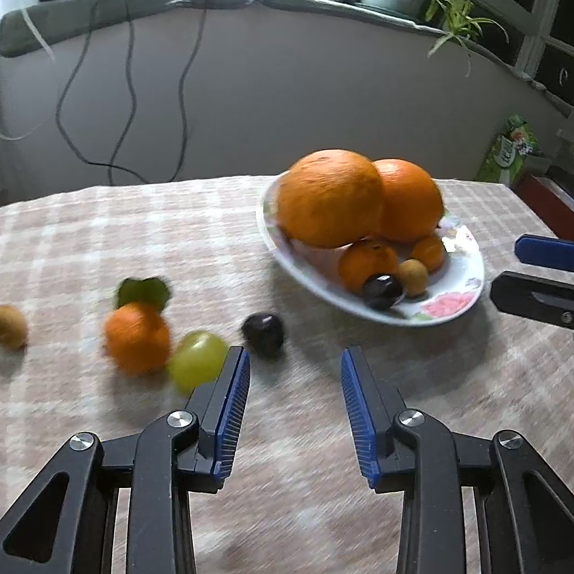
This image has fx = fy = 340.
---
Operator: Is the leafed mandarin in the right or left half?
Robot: Left
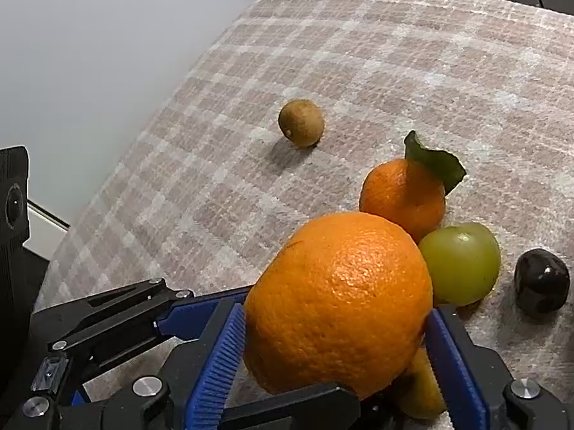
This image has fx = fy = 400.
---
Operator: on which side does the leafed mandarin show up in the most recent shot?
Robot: Right
